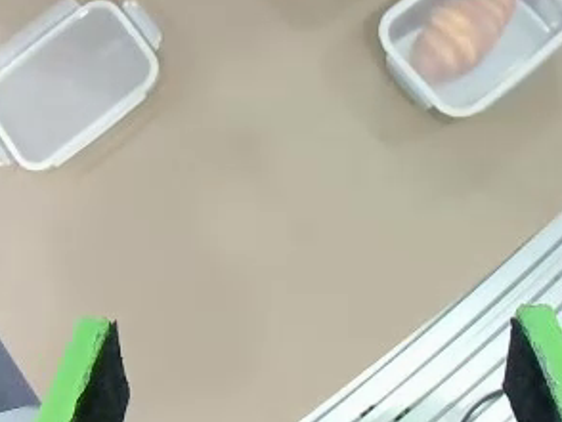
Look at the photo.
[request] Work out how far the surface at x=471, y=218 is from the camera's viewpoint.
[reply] The camera is 68.0cm from the surface at x=471, y=218.
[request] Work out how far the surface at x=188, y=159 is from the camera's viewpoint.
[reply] About 70.8cm.
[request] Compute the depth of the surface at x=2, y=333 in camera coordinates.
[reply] 69.8cm, roughly.
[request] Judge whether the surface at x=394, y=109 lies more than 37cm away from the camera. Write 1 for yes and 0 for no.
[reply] 1
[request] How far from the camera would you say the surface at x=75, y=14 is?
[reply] 72.8cm, roughly.
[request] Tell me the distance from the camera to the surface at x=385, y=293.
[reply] Estimated at 67.6cm.
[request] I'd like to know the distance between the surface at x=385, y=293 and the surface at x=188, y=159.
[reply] They're about 24.1cm apart.
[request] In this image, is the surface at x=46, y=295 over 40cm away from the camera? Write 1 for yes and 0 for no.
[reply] 1
